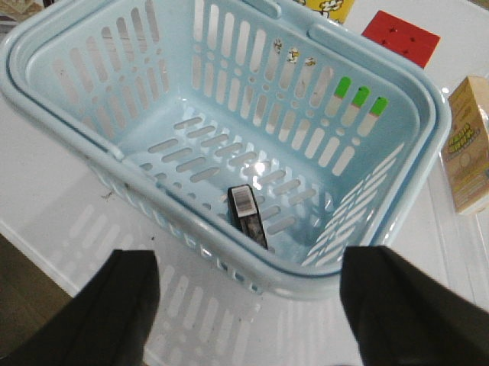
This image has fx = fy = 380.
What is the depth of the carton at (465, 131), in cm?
46.7
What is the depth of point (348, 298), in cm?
10.5
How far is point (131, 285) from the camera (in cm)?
9.2
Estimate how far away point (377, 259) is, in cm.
10.3
